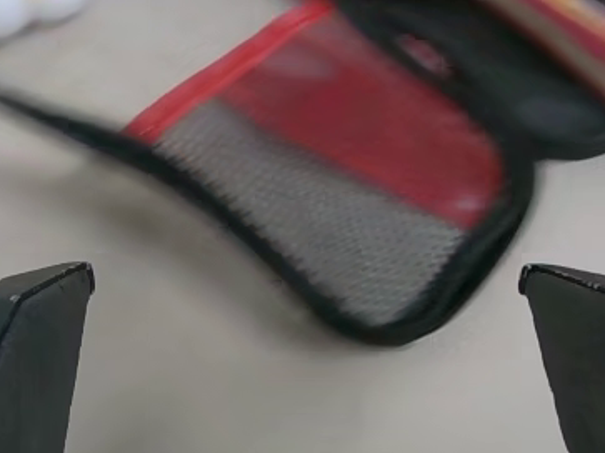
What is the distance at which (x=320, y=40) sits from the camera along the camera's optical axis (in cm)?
26.4

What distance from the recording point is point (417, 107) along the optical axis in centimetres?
25.5

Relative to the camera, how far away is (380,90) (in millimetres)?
256

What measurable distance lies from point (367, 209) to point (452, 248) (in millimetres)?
31

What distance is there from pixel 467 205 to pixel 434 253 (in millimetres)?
26

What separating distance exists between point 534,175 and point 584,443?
0.167 metres

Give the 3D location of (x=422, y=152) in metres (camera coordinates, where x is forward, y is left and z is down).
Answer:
(0.243, -0.043, -0.027)

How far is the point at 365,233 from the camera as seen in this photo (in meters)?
0.217

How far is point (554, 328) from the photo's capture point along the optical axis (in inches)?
3.91

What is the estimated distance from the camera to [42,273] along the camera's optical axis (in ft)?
0.294

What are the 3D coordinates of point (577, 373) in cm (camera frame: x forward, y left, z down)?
(9.1, -3.7, 2.0)

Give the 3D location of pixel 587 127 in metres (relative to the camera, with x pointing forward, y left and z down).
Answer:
(0.265, -0.111, -0.039)

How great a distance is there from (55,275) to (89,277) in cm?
1.6

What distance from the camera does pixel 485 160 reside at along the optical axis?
243mm

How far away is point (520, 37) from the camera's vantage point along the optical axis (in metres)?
0.290

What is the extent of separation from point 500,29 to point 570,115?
0.052m

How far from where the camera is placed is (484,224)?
22.5cm
